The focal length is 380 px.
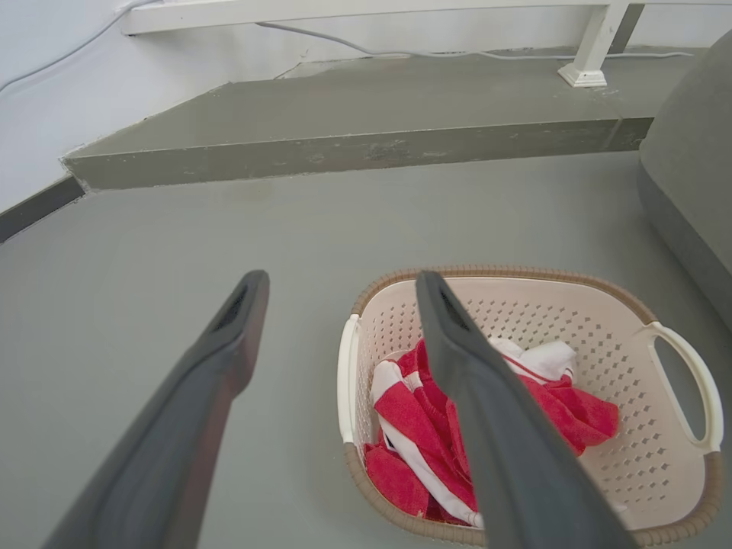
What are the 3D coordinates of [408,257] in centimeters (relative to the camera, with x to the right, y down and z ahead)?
(6.4, -2.7, 58.0)

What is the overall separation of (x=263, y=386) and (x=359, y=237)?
0.275m

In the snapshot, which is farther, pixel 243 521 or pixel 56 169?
pixel 56 169

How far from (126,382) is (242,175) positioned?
0.406 metres

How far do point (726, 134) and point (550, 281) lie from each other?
0.272m

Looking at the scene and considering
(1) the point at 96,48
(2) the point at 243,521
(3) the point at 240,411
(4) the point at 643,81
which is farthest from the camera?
(4) the point at 643,81

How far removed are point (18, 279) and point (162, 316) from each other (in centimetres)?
27.8

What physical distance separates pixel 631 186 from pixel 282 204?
2.027ft

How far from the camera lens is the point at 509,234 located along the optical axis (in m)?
0.611

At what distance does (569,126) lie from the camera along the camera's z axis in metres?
0.689

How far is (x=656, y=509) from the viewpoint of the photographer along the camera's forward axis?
310 mm

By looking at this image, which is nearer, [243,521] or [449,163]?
[243,521]

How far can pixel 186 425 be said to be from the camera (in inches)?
2.51

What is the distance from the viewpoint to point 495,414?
0.070 m

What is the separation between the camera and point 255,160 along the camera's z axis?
658 mm

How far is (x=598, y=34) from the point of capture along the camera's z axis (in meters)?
0.700

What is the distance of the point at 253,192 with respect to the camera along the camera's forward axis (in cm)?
66.5

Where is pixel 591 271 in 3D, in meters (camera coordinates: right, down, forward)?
(0.328, -0.005, 0.568)

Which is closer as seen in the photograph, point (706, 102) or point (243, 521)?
point (243, 521)

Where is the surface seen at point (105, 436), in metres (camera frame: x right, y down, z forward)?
(-0.308, 0.194, 0.410)

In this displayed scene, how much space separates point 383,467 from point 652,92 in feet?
2.859

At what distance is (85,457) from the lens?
1.297 ft

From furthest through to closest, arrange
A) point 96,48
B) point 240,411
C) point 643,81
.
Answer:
point 643,81 > point 96,48 > point 240,411
